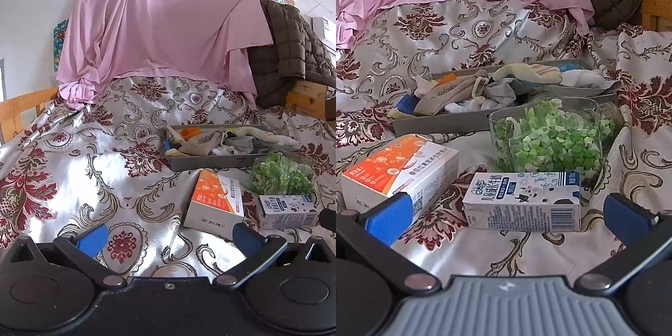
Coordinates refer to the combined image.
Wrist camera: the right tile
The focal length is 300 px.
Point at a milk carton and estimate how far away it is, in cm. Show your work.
Pixel: (523, 201)
Endpoints: (463, 202), (580, 202)
Size in pixels = 580 − 463 = 117 px
Physical size ≈ 11.0 cm
Distance from the camera = focal length × physical size / size in pixels = 300 × 11.0 / 117 = 28.2 cm
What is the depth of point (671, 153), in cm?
32.9
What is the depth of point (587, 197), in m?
0.314
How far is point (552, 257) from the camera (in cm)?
23.2
